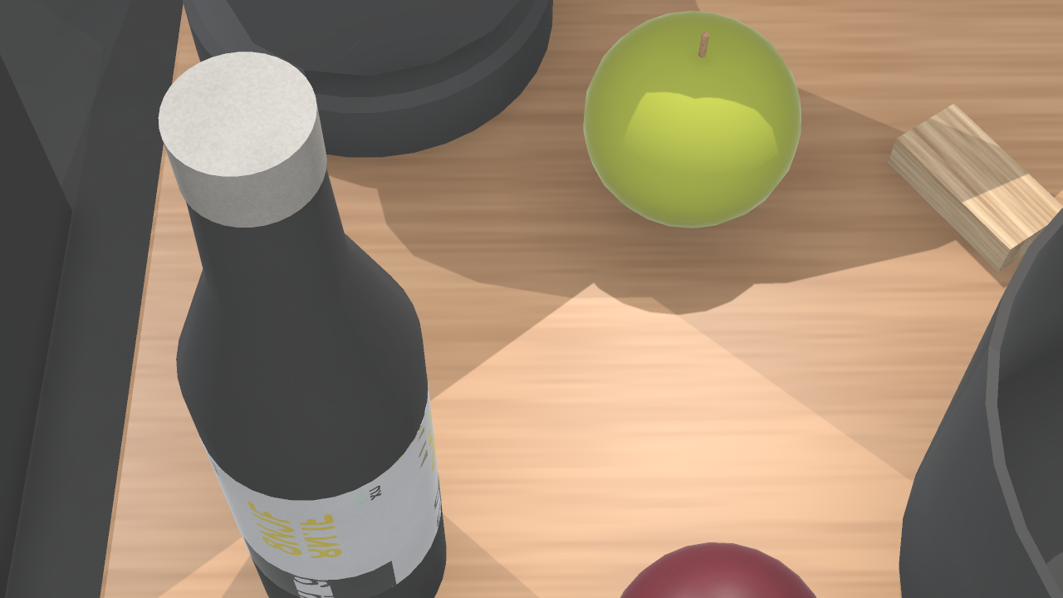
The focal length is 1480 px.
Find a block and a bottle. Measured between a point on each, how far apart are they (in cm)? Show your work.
Block: at (974, 185), depth ≈ 53.8 cm
Bottle: at (299, 347), depth ≈ 32.4 cm
Offset in the image plane ≈ 21.9 cm
Depth offset = 53.8 - 32.4 = 21.4 cm
Distance = √(offset in the image plane² + depth offset²) = √(21.9² + 21.4²) = 30.6 cm
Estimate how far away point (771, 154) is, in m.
0.501
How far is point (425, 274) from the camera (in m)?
0.535
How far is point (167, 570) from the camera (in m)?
0.477
